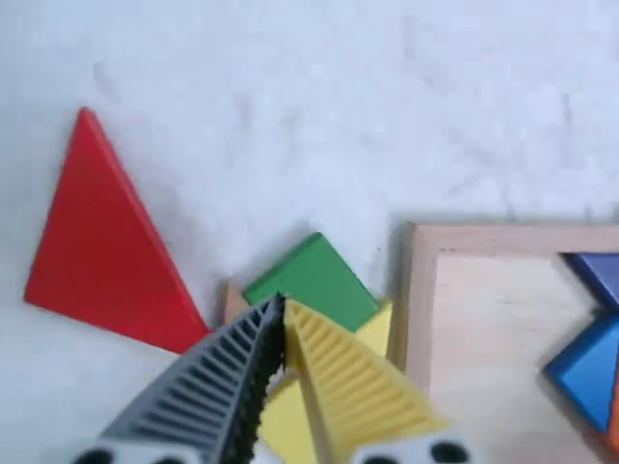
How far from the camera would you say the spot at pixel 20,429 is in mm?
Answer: 155 mm
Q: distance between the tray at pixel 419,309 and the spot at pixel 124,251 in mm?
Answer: 104 mm
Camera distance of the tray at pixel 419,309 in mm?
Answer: 157 mm
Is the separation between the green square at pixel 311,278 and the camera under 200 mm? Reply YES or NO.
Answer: YES
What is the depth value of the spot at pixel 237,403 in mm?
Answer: 87 mm
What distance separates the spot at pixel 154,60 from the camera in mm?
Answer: 148 mm
